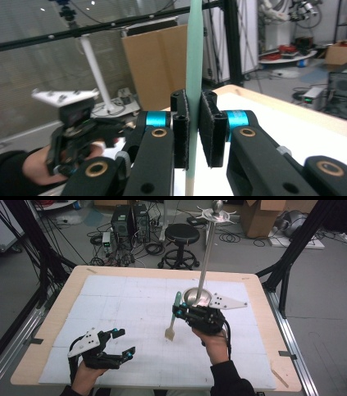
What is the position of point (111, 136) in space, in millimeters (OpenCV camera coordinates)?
(-101, 64, 288)

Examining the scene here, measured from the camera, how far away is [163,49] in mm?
1838

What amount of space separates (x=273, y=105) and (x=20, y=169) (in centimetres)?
60.8

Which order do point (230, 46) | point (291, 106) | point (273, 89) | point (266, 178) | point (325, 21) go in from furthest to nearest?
point (325, 21), point (273, 89), point (230, 46), point (291, 106), point (266, 178)

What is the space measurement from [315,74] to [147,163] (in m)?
2.777

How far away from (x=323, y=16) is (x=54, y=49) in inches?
148.88

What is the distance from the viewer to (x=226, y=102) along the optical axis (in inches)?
23.96

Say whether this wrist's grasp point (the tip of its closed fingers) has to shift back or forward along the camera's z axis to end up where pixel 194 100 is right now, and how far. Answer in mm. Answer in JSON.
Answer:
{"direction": "back", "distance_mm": 18}

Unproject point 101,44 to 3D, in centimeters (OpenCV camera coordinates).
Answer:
(-105.0, -76.9, 256.1)

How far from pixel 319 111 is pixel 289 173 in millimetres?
1848

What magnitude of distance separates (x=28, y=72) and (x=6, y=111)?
576 mm

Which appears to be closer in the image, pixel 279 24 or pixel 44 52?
pixel 44 52

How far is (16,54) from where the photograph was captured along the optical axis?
2165mm

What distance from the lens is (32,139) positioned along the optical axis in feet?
7.333

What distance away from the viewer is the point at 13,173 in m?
0.292

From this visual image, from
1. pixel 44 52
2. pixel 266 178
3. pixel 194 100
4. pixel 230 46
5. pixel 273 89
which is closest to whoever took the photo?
pixel 266 178

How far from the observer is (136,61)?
179.7cm

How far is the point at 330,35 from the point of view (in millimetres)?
2554

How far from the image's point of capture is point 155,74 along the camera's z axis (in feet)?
6.218

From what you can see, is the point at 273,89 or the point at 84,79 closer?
the point at 273,89

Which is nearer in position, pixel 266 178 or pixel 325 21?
pixel 266 178

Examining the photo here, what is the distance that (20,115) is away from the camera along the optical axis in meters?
2.348

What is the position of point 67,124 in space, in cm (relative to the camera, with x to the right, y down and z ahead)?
(-15.4, 3.9, 25.7)

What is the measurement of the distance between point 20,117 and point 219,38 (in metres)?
2.696

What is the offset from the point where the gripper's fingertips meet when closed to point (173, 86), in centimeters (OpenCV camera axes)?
(-0.7, -12.5, 189.1)

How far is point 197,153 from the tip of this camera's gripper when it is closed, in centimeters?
32.5

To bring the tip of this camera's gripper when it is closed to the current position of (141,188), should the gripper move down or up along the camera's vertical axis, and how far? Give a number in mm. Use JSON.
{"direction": "down", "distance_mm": 17}
